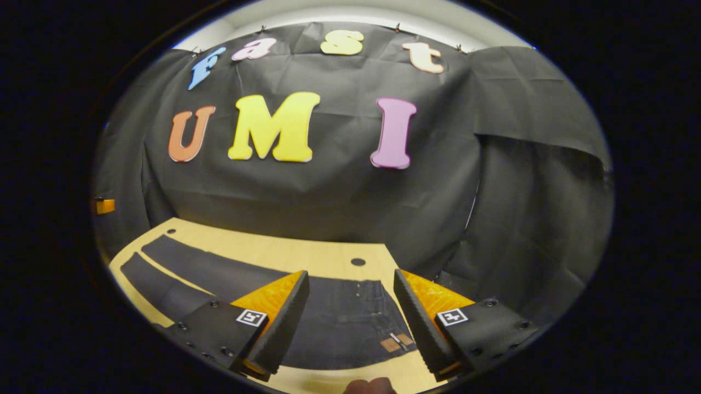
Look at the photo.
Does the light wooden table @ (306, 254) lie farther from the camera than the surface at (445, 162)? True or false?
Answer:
false
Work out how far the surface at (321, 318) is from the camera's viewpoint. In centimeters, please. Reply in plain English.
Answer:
It's about 29.5 centimetres away.
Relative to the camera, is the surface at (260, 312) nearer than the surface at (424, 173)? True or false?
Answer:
true
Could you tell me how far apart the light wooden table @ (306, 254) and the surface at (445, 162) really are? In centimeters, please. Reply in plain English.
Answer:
73.7 centimetres
